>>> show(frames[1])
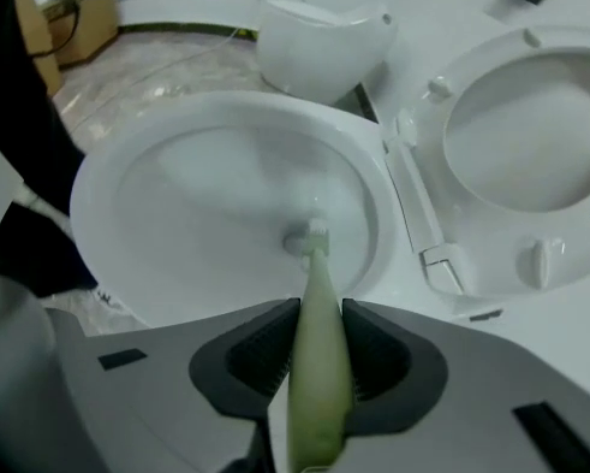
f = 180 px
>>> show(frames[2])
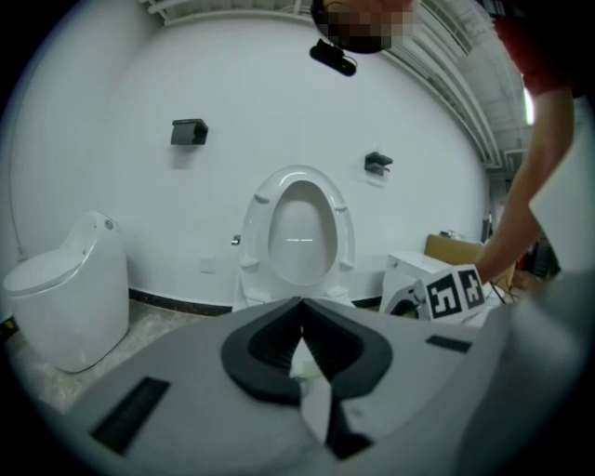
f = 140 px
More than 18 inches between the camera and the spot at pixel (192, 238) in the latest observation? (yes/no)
yes
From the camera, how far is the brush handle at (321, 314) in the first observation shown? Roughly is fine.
4 inches
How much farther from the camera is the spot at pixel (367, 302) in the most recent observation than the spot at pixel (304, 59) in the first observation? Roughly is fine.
15 inches
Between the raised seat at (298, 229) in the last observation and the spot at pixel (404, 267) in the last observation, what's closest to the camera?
the raised seat at (298, 229) in the last observation
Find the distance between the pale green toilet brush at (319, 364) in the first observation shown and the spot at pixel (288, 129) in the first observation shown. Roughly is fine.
12 inches
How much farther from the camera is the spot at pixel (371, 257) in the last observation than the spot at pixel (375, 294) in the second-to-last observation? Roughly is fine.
30 inches
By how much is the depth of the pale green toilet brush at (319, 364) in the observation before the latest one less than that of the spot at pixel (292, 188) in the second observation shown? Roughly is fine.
14 inches
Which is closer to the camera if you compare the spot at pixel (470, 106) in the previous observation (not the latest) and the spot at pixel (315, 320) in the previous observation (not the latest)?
the spot at pixel (315, 320) in the previous observation (not the latest)
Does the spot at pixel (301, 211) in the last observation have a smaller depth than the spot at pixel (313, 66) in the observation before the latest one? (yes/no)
yes
